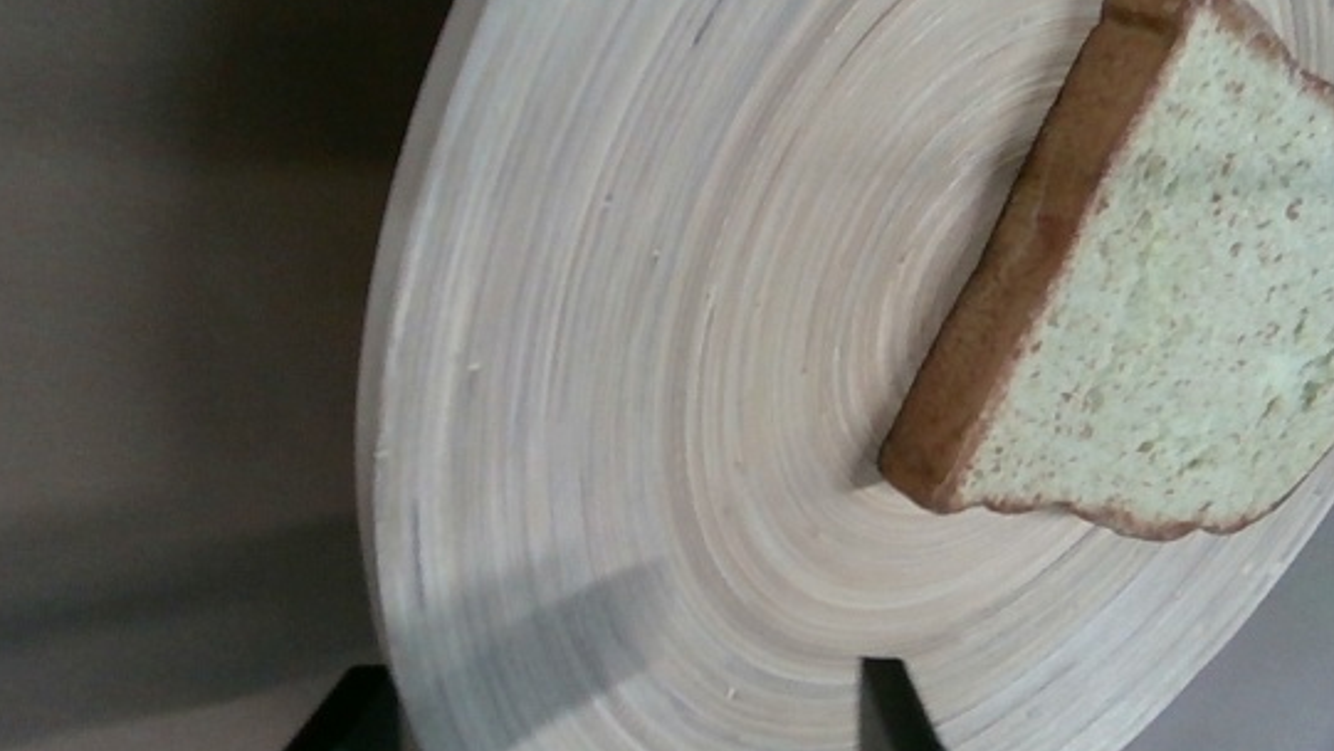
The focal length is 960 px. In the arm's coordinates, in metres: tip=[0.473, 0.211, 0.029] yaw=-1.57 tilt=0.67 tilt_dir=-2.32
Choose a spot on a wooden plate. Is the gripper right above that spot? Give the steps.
Wooden plate: at (779, 1)
Spot straight below the gripper: (619, 677)
Error right in the image ≈ 0.036 m
Error up in the image ≈ 0.109 m
Image right, in the arm's axes = (cos(yaw), sin(yaw)) = (cos(-1.57), sin(-1.57)) = (0.001, -1.000)
Image up, in the arm's axes = (-sin(yaw), cos(yaw)) = (1.000, 0.001)
Move = error right · image right + error up · image up = 0.036 · (0.001, -1.000) + 0.109 · (1.000, 0.001) = (0.109, -0.036) m
Target = tip + move = (0.473, 0.211) + (0.109, -0.036) = (0.582, 0.175) m
Distance to move = √(0.109² + (-0.036)²) = 0.115 m
Lined up (within 0.02 m)? 0.115 ≥ 0.02, so no
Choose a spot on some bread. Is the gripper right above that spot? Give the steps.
Bread: at (1204, 280)
Spot straight below the gripper: (619, 677)
Error right in the image ≈ 0.143 m
Error up in the image ≈ 0.042 m
Image right, in the arm's axes = (cos(yaw), sin(yaw)) = (cos(-1.57), sin(-1.57)) = (0.001, -1.000)
Image up, in the arm's axes = (-sin(yaw), cos(yaw)) = (1.000, 0.001)
Move = error right · image right + error up · image up = 0.143 · (0.001, -1.000) + 0.042 · (1.000, 0.001) = (0.042, -0.143) m
Target = tip + move = (0.473, 0.211) + (0.042, -0.143) = (0.515, 0.068) m
Distance to move = √(0.042² + (-0.143)²) = 0.149 m
Lined up (within 0.02 m)? 0.149 ≥ 0.02, so no
